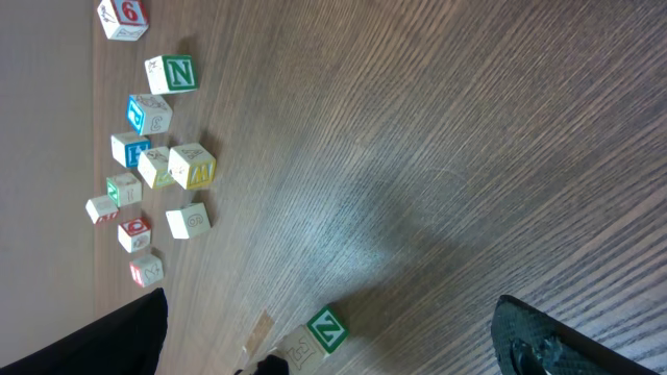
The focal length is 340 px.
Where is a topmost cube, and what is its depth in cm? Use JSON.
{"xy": [123, 19], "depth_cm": 31.5}
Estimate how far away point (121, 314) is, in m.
0.08
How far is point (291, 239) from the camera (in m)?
0.29
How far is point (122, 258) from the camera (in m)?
0.56
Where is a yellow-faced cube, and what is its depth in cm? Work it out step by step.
Pixel: (191, 167)
Edge pixels: (169, 170), (215, 161)
Span in pixels = sqrt((215 - 169)^2 + (170 - 161)^2) = 47 px
Physical span: about 4.4 cm
Distance from the camera = focal length * physical span / span in pixels = 340 * 4.4 / 47 = 31.8 cm
